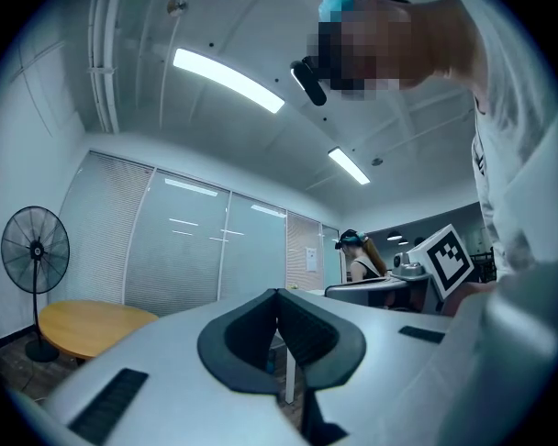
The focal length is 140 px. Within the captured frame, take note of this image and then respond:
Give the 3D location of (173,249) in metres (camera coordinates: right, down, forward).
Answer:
(-1.171, 0.291, 1.311)

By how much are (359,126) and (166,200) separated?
10.734 feet

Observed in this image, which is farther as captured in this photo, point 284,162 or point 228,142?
point 284,162

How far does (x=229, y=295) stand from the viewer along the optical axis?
1572 millimetres

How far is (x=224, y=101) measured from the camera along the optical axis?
165.3cm

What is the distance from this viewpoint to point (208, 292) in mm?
1436

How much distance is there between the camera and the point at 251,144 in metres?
2.376

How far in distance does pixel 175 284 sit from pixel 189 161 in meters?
1.558

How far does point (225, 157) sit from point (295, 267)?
85.06 inches

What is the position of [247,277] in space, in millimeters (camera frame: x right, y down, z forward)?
(-428, 743, 1778)

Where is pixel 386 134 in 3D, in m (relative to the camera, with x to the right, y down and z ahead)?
(2.137, -1.758, 2.073)

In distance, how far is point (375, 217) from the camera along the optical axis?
307.6cm

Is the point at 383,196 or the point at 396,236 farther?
the point at 396,236

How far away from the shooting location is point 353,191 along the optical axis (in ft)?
11.737

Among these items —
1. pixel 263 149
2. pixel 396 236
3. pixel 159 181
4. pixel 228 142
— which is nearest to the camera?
pixel 159 181

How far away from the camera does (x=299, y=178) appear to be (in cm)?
302.8

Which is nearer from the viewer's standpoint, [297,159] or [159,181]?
[159,181]

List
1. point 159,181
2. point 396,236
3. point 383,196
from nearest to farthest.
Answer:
point 159,181 < point 383,196 < point 396,236

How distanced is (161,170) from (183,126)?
34.40 inches

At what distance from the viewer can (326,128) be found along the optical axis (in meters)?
2.208

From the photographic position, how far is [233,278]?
1.660 m

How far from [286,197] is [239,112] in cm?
171.4

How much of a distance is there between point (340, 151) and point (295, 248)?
170.6cm
